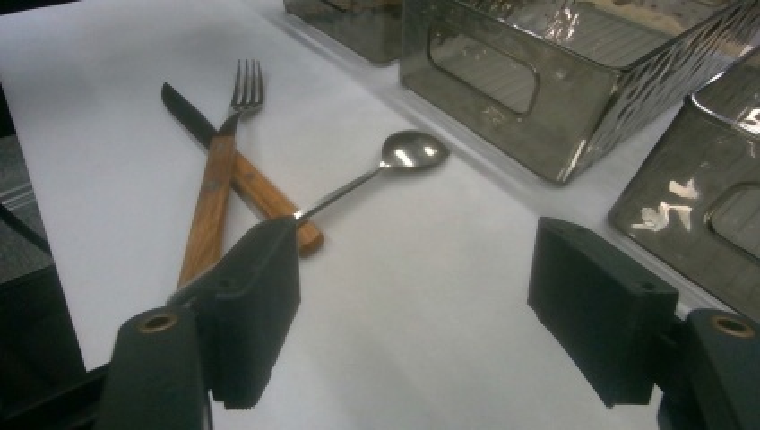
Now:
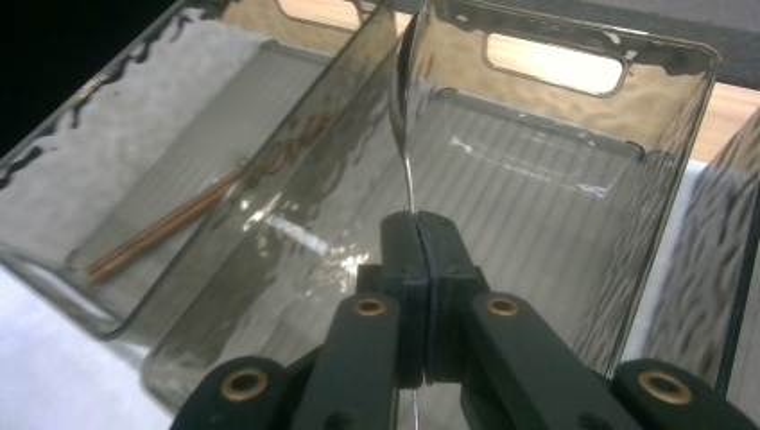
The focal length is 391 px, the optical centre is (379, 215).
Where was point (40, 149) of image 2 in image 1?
out of view
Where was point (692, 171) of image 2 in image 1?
out of view
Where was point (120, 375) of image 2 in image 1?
[313, 59]
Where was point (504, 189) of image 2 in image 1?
[618, 51]
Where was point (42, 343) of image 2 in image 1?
[260, 35]
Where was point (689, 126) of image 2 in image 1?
out of view
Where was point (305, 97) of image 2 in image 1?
out of view
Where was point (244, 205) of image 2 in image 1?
out of view
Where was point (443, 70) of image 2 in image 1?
out of view
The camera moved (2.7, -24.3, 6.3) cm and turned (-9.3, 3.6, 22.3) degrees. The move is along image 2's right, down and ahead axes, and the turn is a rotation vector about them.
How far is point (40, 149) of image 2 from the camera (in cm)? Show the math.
In image 1: out of view, so can't triangulate
Depth by eye ≈ 24.3 cm
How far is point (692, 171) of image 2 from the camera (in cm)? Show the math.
In image 1: out of view, so can't triangulate
Depth by eye ≈ 23.9 cm
